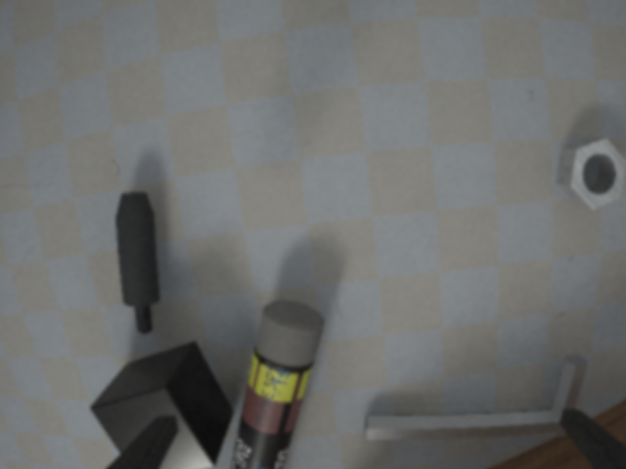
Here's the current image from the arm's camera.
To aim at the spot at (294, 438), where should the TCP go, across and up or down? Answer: left by 24 mm, then down by 39 mm
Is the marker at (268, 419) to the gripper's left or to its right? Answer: left
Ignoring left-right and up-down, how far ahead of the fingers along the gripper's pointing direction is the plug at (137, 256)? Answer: roughly 36 mm
